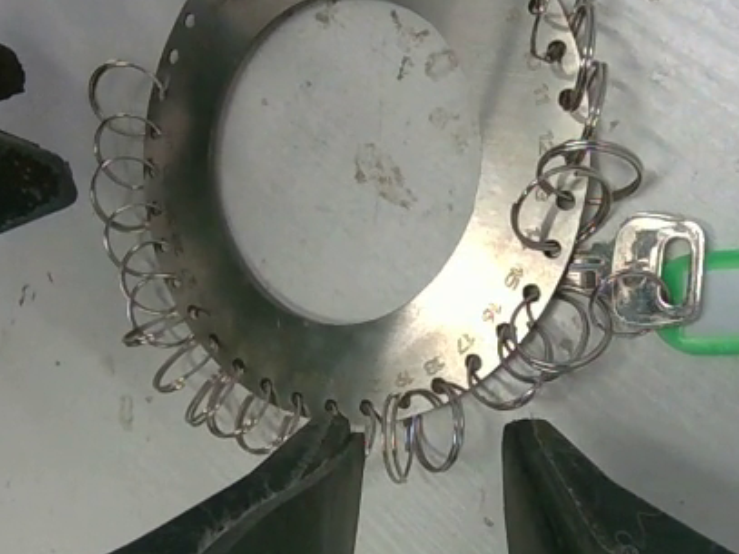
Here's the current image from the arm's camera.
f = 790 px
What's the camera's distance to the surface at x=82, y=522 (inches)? 11.1in.
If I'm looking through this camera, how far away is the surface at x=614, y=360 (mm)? 177mm.
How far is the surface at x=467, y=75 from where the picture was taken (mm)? 195mm.
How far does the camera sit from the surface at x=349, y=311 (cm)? 21.6cm.
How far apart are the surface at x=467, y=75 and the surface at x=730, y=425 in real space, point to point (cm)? 10.3cm.
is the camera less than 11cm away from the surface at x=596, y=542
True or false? True.
